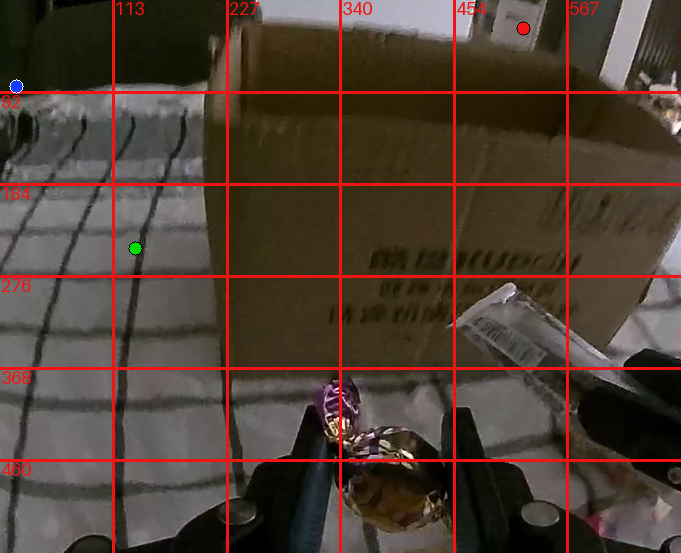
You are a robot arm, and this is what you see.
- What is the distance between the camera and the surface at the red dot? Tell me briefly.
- 298 cm or so.
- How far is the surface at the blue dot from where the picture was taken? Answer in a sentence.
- I'd estimate 135 cm.
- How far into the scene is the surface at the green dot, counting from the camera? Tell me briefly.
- Maybe 34 cm.
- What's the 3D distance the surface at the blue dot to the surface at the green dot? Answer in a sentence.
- That's roughly 155 cm.
